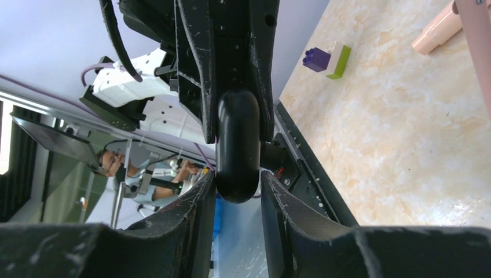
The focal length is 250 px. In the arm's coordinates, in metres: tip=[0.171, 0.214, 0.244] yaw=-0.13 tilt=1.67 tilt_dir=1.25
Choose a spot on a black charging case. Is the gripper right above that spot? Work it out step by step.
Black charging case: pixel (237, 139)
Spot straight below the gripper: (482, 263)
Offset right in the picture ≈ 0.028 m (measured parallel to the ground, though from here the point appears left of the landing spot)
Offset up in the picture ≈ -0.005 m (measured parallel to the ground, though from here the point appears above the landing spot)
Picture right, in the arm's axes = (cos(yaw), sin(yaw)) = (cos(-0.13), sin(-0.13)) = (0.992, -0.130)
Picture up, in the arm's axes = (-sin(yaw), cos(yaw)) = (0.130, 0.992)
Move = offset right * picture right + offset up * picture up = 0.028 * (0.992, -0.130) + (-0.005) * (0.130, 0.992) = (0.027, -0.009) m
Goal = tip + move = (0.171, 0.214) + (0.027, -0.009) = (0.198, 0.205) m
Length of the move = sqrt(0.027^2 + (-0.009)^2) = 0.028 m
Lined up (within 0.02 m)? 0.028 >= 0.02, so no
